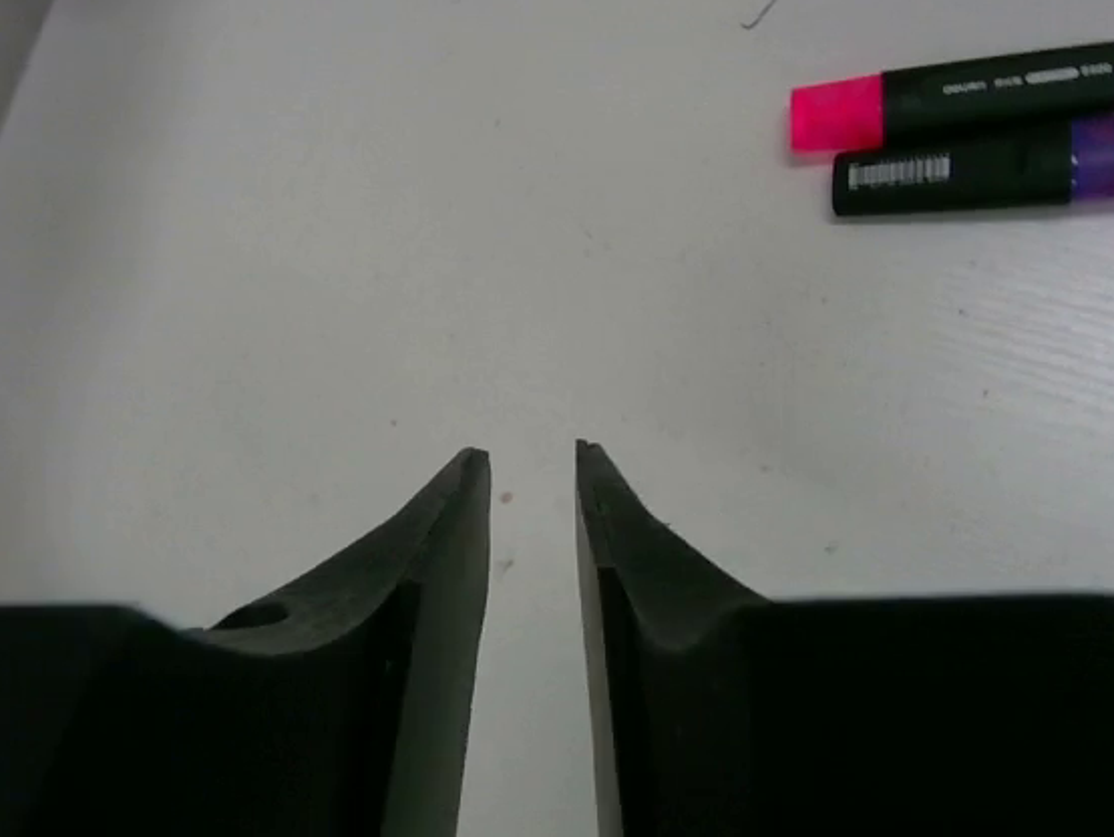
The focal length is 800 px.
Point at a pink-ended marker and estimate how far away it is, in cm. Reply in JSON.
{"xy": [1076, 81], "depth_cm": 25.0}
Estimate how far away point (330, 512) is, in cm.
36.4
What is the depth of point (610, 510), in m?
0.107
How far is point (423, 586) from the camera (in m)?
0.083
